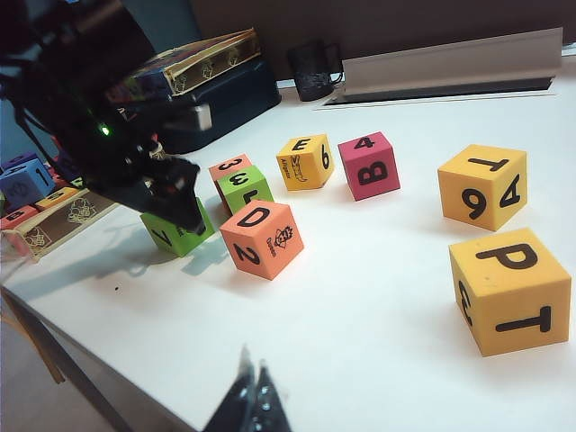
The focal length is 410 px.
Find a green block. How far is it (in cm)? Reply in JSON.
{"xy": [243, 186], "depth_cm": 44.6}
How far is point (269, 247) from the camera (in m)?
0.367
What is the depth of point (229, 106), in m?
0.805
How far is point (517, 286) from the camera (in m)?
0.224
